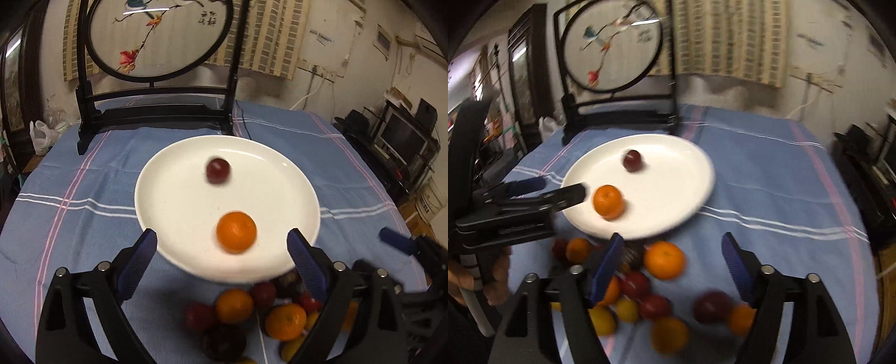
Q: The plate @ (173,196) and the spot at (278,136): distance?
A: The spot at (278,136) lies at a distance from the plate @ (173,196) of about 0.320 metres.
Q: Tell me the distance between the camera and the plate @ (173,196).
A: The plate @ (173,196) appears at a camera distance of 0.237 metres.
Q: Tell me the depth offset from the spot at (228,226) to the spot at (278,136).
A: The distance from the camera to the spot at (278,136) exceeds that to the spot at (228,226) by 0.253 metres.
